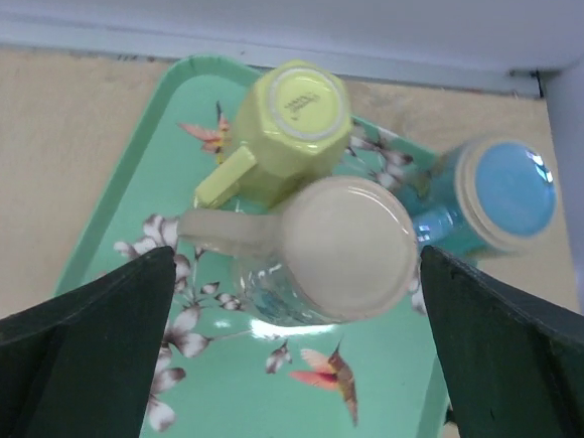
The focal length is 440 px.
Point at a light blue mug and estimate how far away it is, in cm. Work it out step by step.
Location: (479, 200)
Edges: (457, 148), (506, 254)
Size in pixels = sqrt((506 - 457)^2 + (254 - 148)^2) = 117 px
Real size: about 7.6 cm
Distance = focal length * real size / size in pixels = 440 * 7.6 / 117 = 28.6 cm
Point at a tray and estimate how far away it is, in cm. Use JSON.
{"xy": [228, 393], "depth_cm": 32.0}
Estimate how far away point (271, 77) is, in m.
0.261
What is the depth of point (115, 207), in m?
0.325
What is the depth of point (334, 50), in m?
0.417
